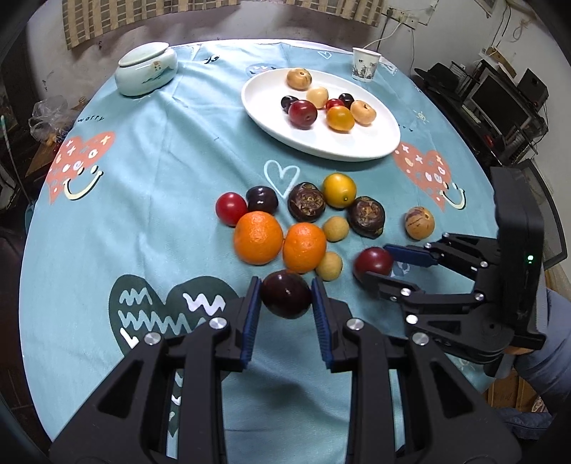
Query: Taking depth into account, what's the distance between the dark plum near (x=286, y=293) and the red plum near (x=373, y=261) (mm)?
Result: 112
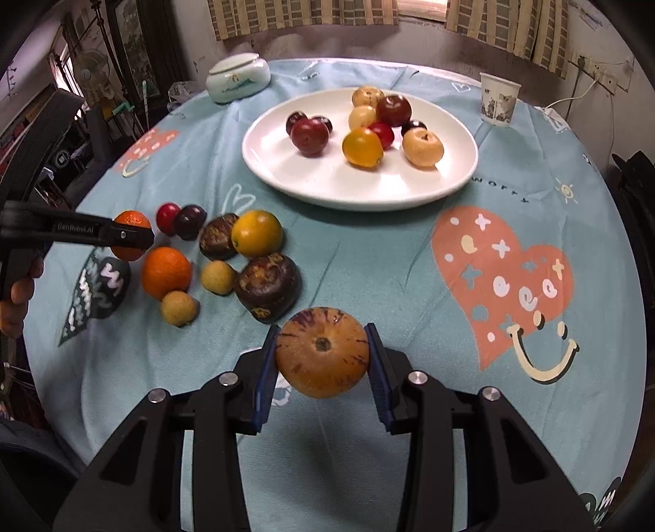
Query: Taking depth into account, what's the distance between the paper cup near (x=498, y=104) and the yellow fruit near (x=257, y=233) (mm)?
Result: 392
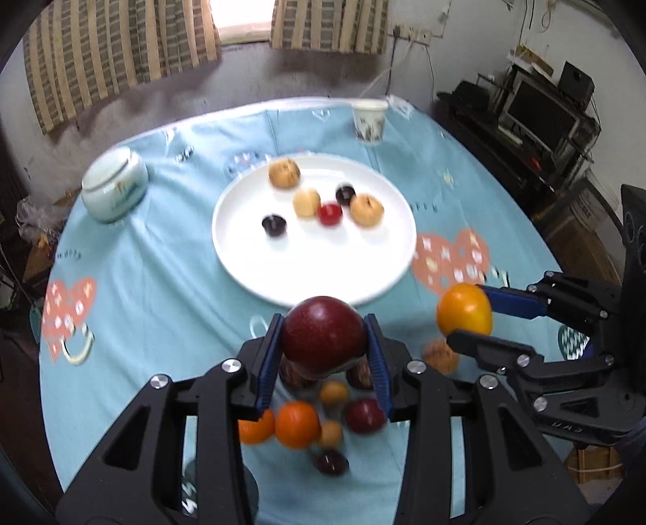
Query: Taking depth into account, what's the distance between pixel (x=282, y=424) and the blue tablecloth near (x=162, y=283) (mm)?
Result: 214
